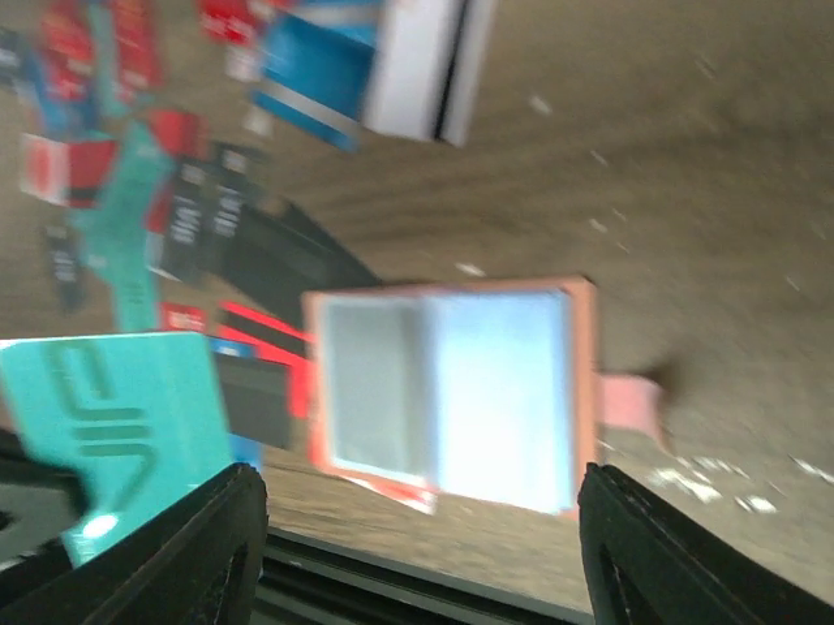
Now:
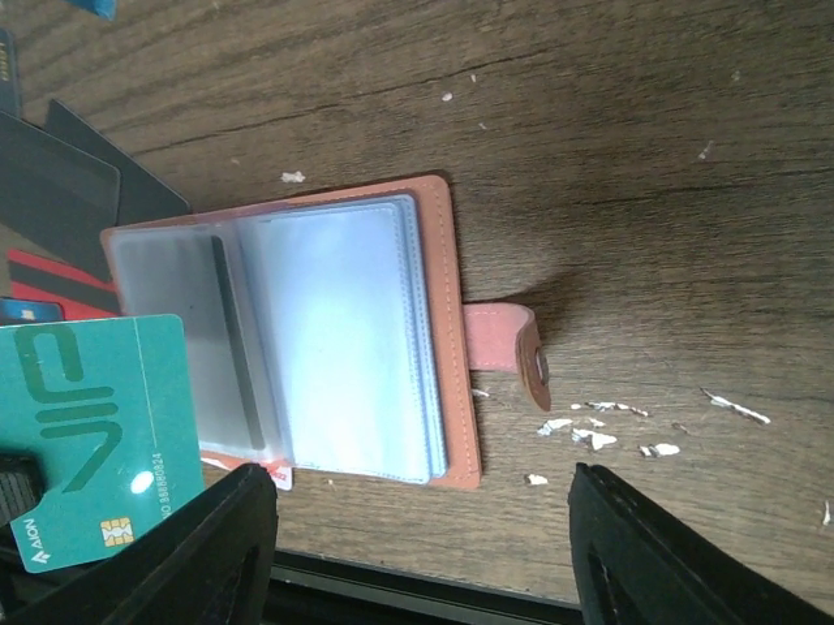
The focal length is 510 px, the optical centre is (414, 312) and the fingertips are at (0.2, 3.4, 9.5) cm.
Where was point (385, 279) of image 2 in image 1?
[537, 349]
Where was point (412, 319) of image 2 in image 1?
[558, 382]
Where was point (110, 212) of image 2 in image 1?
[316, 282]
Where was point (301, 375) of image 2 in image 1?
[459, 418]
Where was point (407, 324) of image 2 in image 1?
[554, 385]
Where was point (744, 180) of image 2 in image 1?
[827, 305]
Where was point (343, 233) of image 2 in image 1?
[507, 312]
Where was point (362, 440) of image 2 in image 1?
[506, 474]
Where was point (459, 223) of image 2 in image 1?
[599, 313]
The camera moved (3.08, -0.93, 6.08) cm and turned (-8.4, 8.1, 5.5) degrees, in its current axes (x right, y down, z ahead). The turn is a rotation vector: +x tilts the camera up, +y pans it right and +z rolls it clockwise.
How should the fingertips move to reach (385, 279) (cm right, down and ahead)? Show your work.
Same point in image 1: (537, 349)
Lens distortion: small
With the camera's turn undone = (537, 349) rotated by (8.4, -8.1, -5.5) degrees = (462, 266)
Shift in x = 462 - 385 = 77 px
Pixels from centre = 462 - 414 = 48 px
Depth = (focal length * move right - pixels from centre * move ahead) / shift = (510 * 3.08 - 48 * 6.08) / 77 = (1570.8 - 291.84) / 77 = 1278.96 / 77 = 16.6 cm
Right of the camera = (x - centre x) * depth / focal length = (385 - 414) * 16.6 / 510 = -0.9 cm
Down from the camera = (y - centre y) * depth / focal length = (279 - 312) * 16.6 / 510 = -1.1 cm
From the fingertips = (right, down, depth) - fingertips = (-0.9, -1.1, 16.6) - (0.2, 3.4, 9.5) = (-1.1, -4.5, 7.1) cm
Is that point where the fingertips would close? no
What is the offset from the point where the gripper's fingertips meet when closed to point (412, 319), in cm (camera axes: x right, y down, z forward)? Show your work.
Same point in image 1: (558, 382)
Lens distortion: small
With the camera's turn undone = (558, 382) rotated by (8.4, -8.1, -5.5) degrees = (484, 296)
Shift in x = 484 - 412 = 72 px
Pixels from centre = 484 - 414 = 70 px
Depth = (focal length * move right - pixels from centre * move ahead) / shift = (510 * 3.08 - 70 * 6.08) / 72 = (1570.8 - 425.6) / 72 = 1145.2 / 72 = 15.9 cm
Right of the camera = (x - centre x) * depth / focal length = (412 - 414) * 15.9 / 510 = -0.1 cm
Down from the camera = (y - centre y) * depth / focal length = (319 - 312) * 15.9 / 510 = 0.2 cm
From the fingertips = (right, down, depth) - fingertips = (-0.1, 0.2, 15.9) - (0.2, 3.4, 9.5) = (-0.3, -3.2, 6.4) cm
Is that point where the fingertips would close? no
